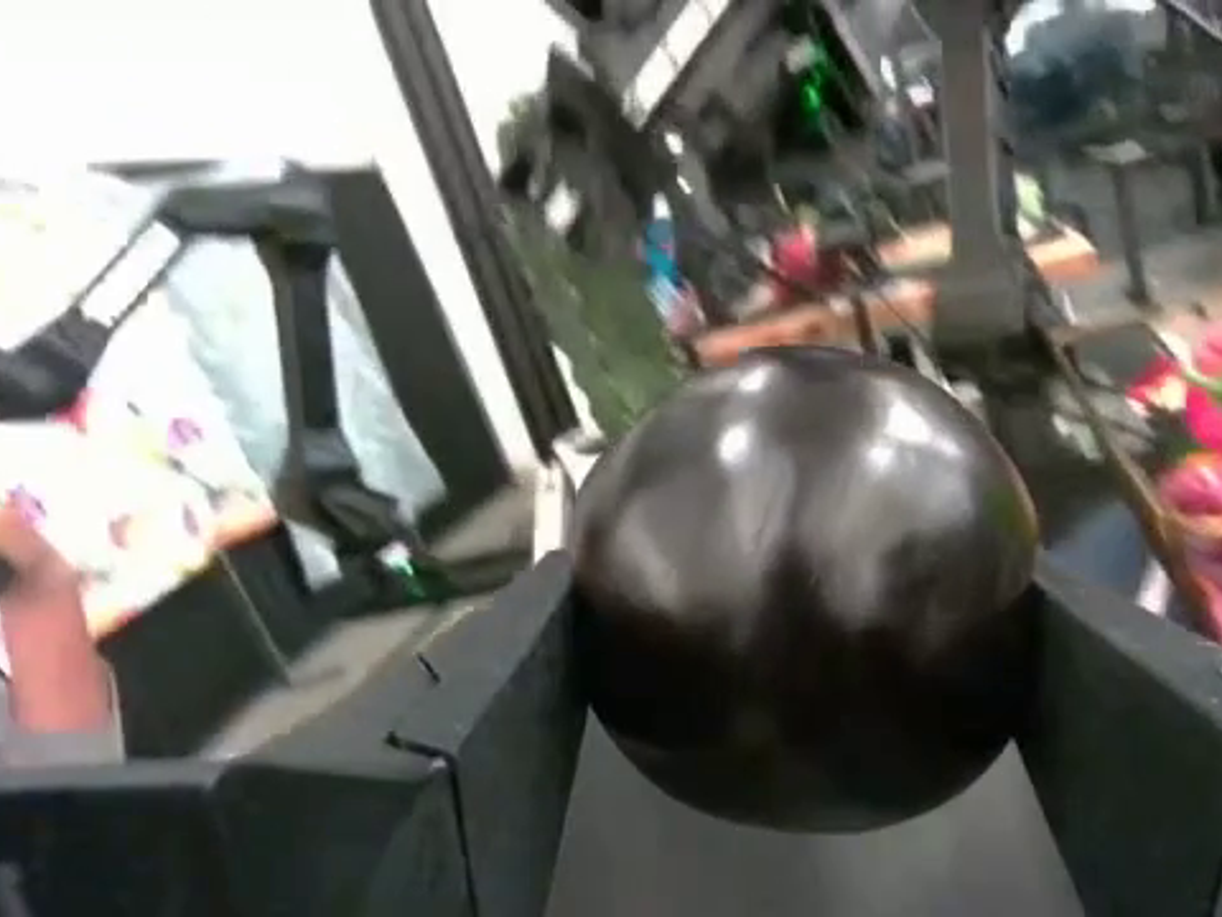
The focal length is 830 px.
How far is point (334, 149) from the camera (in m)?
3.469
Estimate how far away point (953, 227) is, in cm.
58.2
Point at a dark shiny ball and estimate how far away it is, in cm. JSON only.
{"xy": [808, 523], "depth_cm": 8.3}
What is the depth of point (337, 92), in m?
3.522
